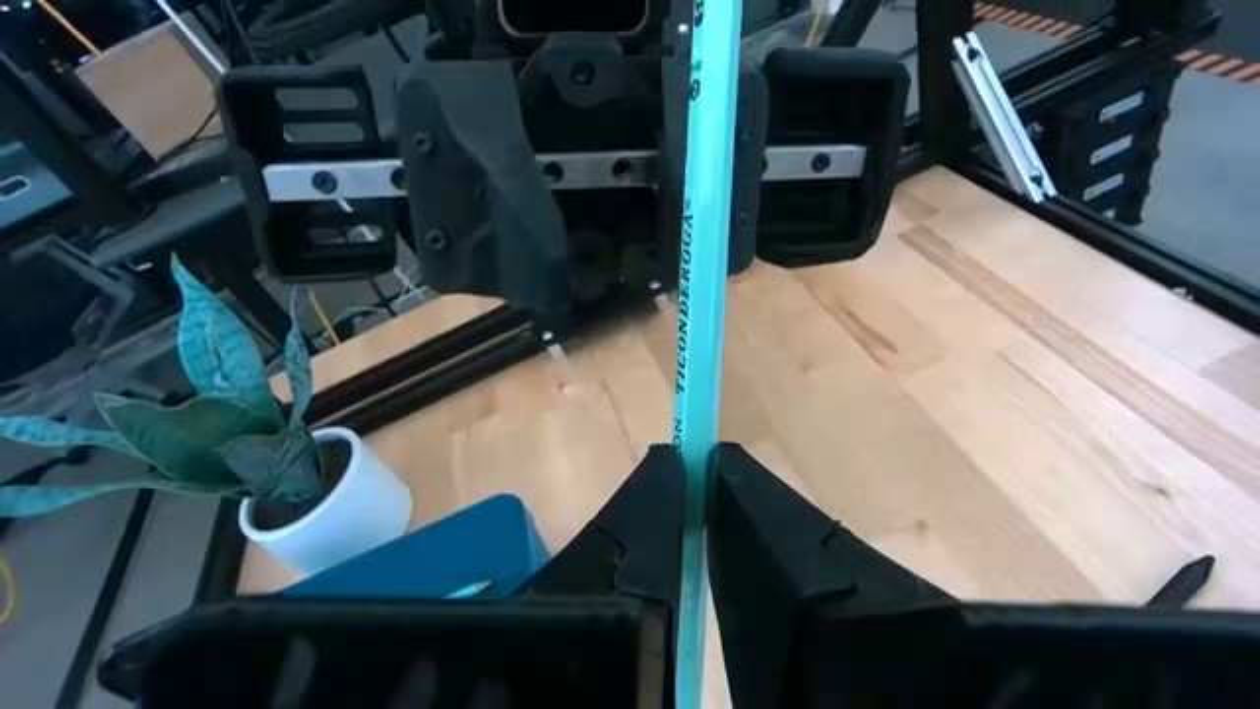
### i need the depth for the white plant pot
45.7 cm

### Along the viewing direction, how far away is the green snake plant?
36.8 cm

